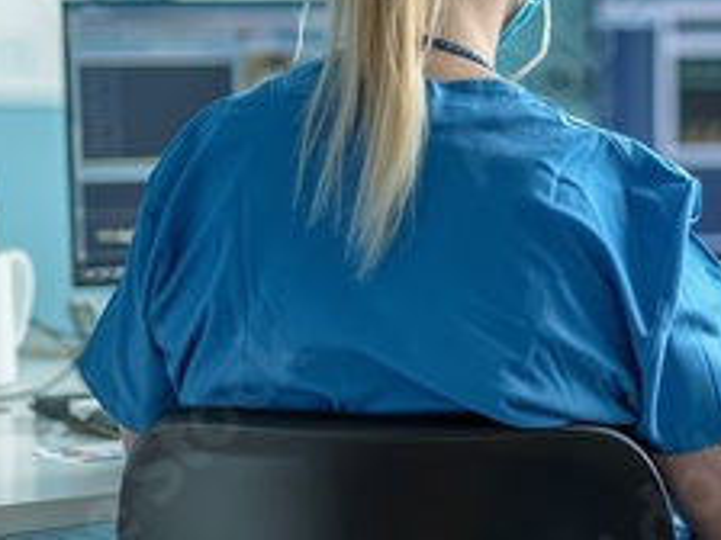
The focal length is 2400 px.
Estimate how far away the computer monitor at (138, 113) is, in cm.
237.9
